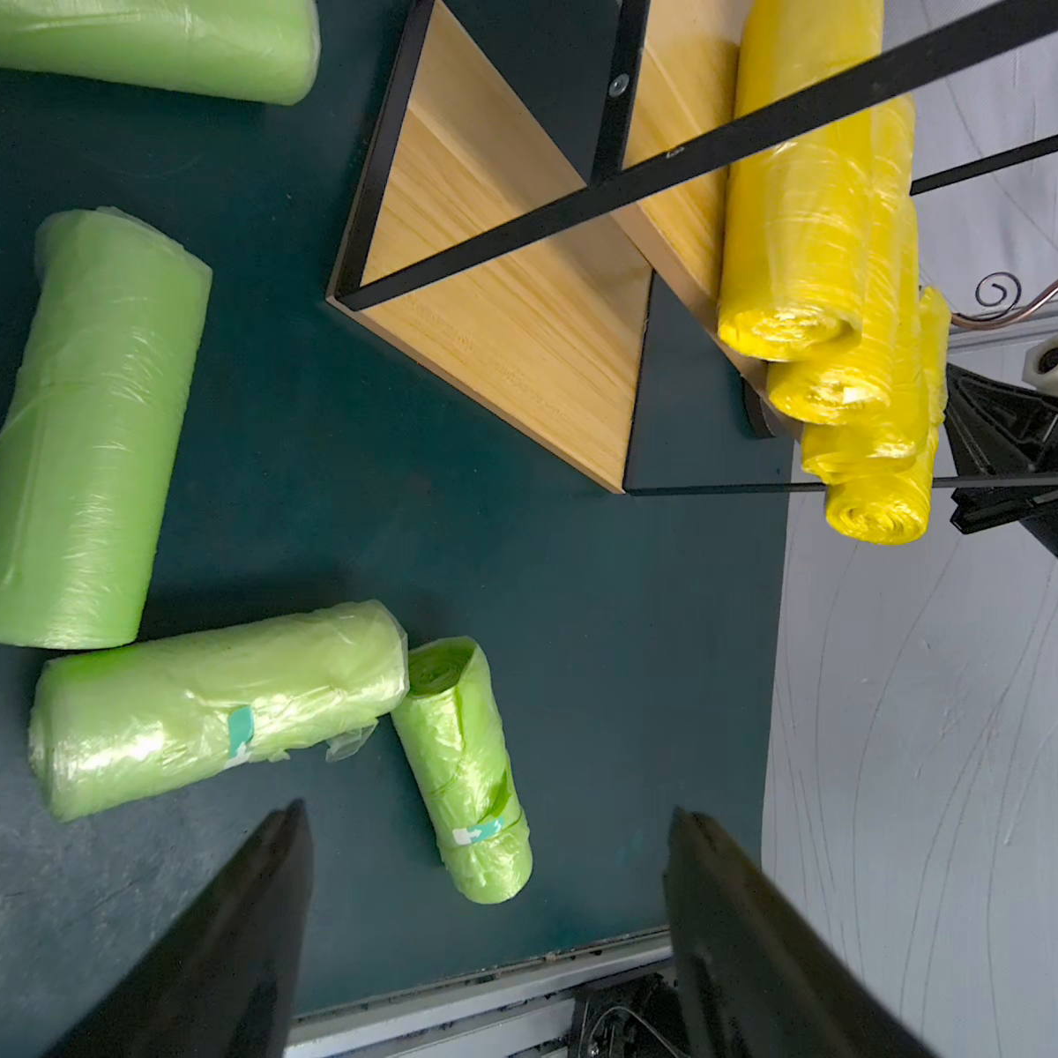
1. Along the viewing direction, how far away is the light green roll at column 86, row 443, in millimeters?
197mm
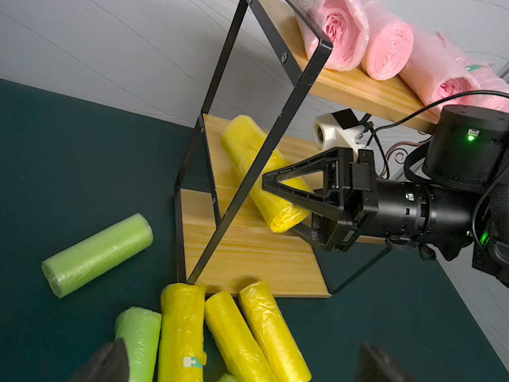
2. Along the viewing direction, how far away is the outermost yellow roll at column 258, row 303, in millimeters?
422mm
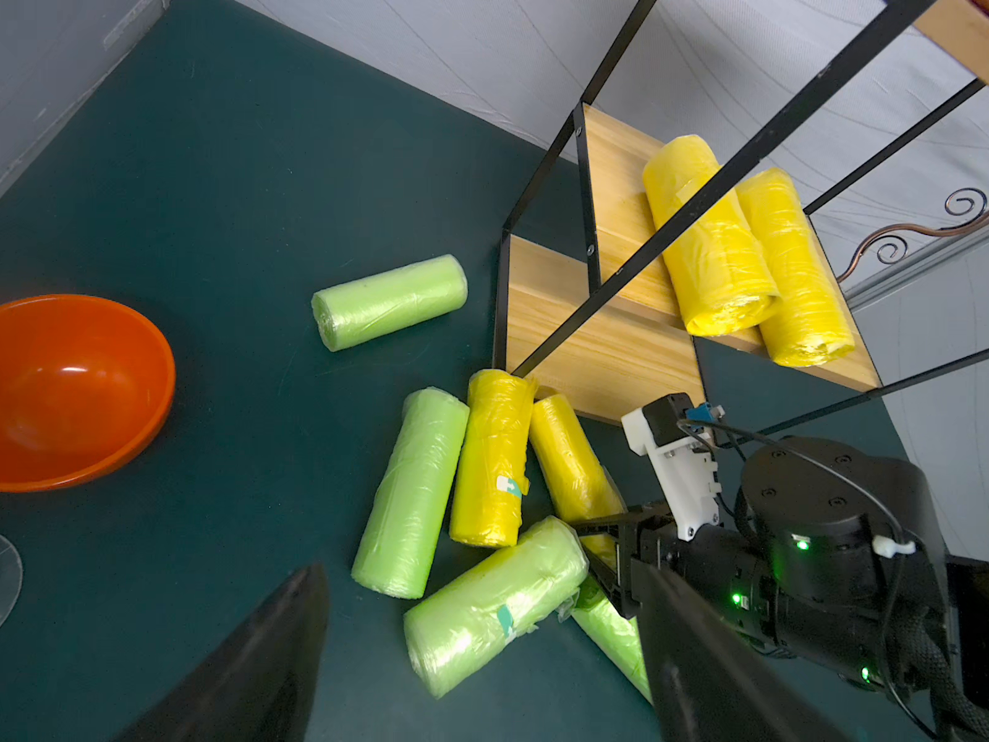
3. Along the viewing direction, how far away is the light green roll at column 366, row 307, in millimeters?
350mm
